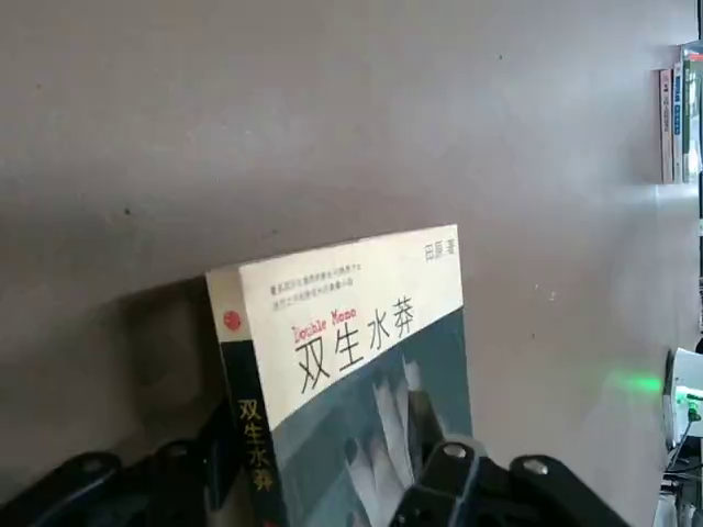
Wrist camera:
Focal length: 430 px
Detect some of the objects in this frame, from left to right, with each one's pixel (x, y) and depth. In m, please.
upright book: [345, 366]; 0.164 m
upright book: [666, 75]; 0.837 m
upright book: [678, 70]; 0.826 m

